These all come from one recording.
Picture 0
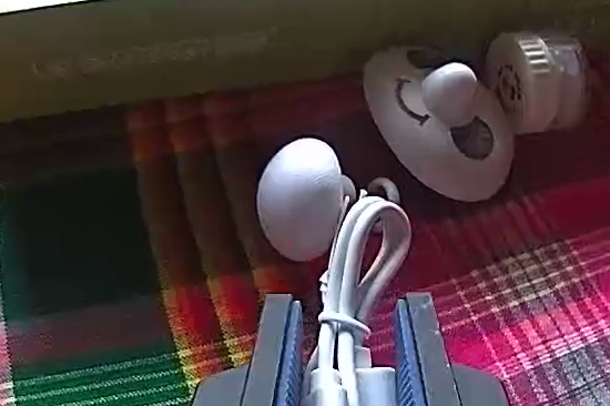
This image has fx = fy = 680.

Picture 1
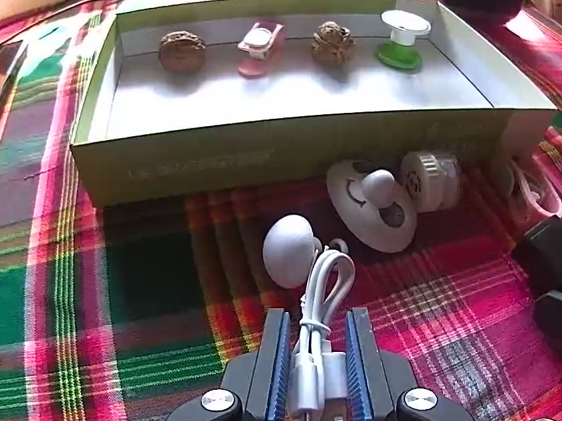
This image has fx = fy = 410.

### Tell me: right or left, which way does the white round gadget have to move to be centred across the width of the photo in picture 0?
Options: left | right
left

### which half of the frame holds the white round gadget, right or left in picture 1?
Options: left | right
right

